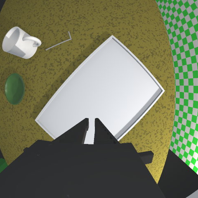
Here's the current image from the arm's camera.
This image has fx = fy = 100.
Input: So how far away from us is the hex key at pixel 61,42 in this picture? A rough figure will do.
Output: around 24 cm
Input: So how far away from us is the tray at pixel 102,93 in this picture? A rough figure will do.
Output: around 26 cm
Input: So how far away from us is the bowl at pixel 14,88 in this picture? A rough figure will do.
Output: around 25 cm
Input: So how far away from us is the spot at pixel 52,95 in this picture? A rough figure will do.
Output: around 26 cm
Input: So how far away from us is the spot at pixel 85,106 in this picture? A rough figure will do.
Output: around 26 cm
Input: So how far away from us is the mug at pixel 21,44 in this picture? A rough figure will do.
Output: around 18 cm
